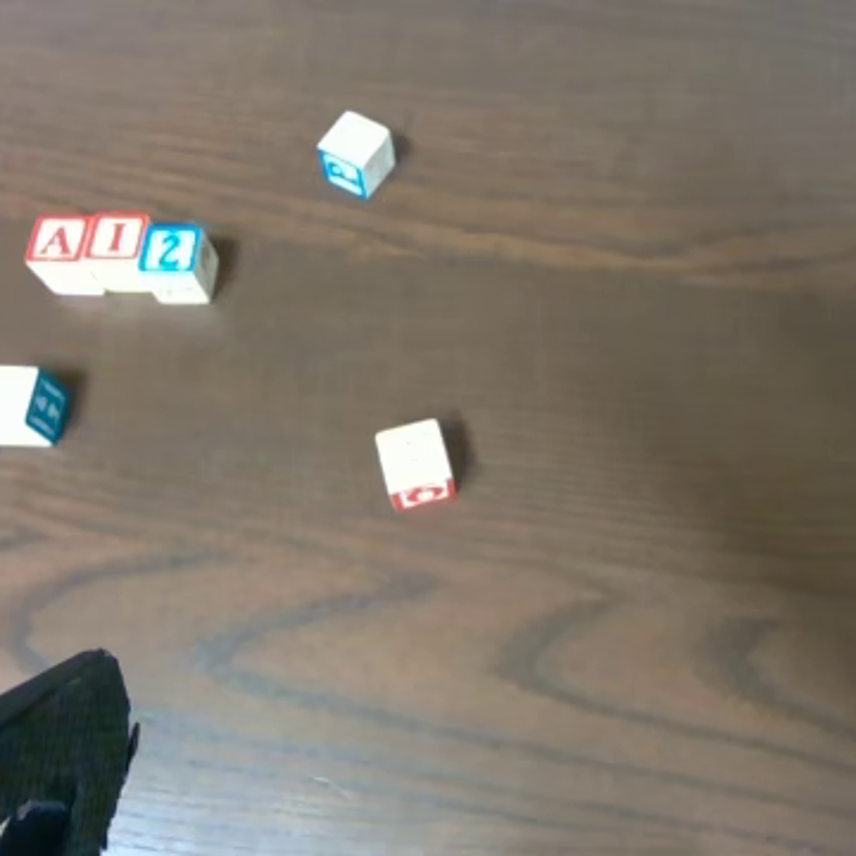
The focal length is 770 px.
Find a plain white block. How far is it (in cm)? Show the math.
Pixel: (412, 448)
Opposite edges: (406, 427), (425, 503)
Apparent span = sqrt((425 - 406)^2 + (503 - 427)^2) = 78 px
True span: about 3.7 cm
Distance = focal length * true span / apparent span = 770 * 3.7 / 78 = 36.5 cm
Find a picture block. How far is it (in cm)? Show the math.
Pixel: (15, 407)
Opposite edges: (13, 446), (17, 368)
Apparent span = sqrt((17 - 13)^2 + (446 - 368)^2) = 78 px
True span: about 3.9 cm
Distance = focal length * true span / apparent span = 770 * 3.9 / 78 = 38.5 cm
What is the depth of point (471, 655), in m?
0.35
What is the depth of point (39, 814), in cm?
8.6
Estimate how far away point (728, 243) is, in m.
0.43
